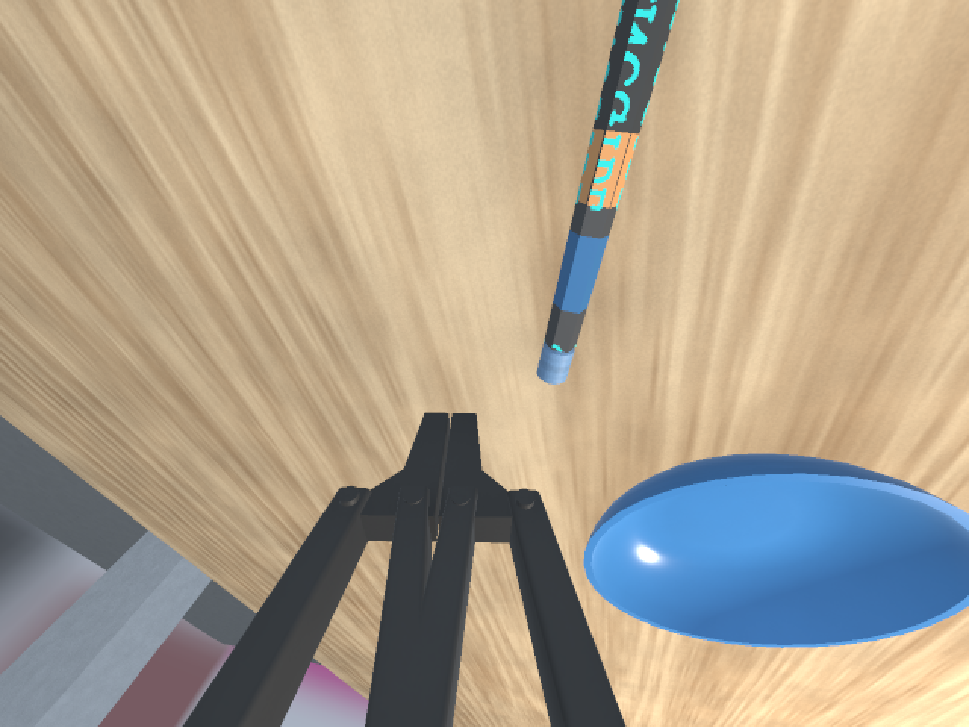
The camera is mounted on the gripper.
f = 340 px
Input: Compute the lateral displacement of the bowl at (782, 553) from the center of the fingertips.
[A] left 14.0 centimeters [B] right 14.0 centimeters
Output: [B]
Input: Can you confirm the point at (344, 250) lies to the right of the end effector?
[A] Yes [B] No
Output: [B]
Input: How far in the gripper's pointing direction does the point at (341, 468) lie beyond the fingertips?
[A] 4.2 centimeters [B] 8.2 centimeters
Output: [A]
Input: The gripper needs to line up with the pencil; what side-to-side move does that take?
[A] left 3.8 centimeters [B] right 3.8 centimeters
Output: [B]
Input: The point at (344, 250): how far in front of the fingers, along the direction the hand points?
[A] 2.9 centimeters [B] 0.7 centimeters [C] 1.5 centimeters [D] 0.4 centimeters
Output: [A]
